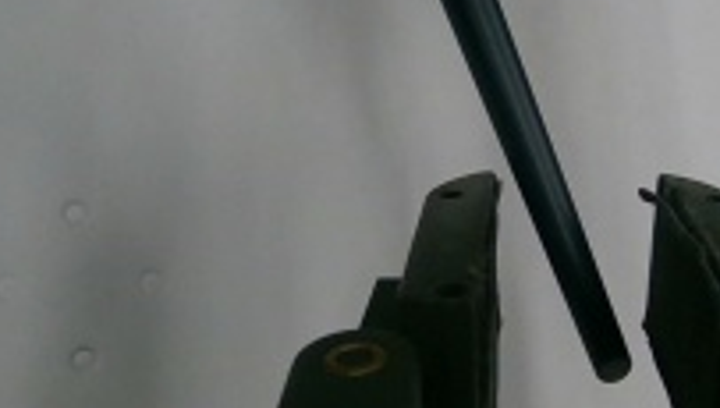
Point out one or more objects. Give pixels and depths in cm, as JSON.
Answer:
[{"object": "stick", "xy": [505, 69], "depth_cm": 9.8}]

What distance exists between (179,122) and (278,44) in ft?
0.09

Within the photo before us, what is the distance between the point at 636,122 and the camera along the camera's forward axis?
20.2cm

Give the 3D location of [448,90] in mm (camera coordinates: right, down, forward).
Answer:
(20, -25, 172)

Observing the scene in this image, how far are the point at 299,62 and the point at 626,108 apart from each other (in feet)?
0.31

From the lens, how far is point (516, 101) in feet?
0.32

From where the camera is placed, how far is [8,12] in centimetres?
13.3

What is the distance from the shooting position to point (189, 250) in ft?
0.44

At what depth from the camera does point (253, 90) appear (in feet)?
0.49

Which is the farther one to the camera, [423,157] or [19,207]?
[423,157]

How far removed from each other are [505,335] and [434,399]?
0.09 m

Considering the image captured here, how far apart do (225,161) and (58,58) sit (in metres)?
0.03

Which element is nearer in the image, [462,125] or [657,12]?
[462,125]

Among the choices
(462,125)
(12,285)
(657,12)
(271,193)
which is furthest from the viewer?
(657,12)

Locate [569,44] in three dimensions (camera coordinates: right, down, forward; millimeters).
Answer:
(55, -42, 198)

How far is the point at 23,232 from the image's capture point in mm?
123

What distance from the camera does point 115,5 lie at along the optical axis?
142 millimetres

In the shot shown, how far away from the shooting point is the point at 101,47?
138 millimetres
